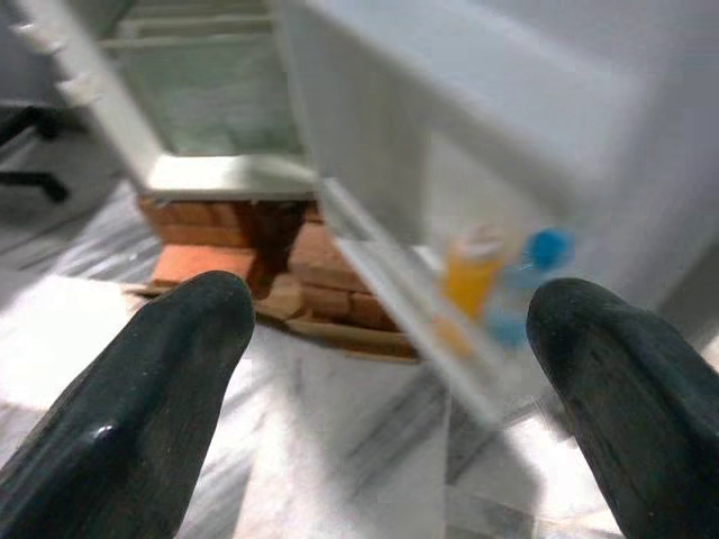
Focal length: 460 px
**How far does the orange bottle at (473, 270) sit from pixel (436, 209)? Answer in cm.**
10.6cm

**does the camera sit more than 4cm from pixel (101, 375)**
yes

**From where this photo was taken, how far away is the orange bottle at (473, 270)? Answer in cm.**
43.5cm

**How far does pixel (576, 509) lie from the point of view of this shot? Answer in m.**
0.697m

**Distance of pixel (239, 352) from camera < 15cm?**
yes

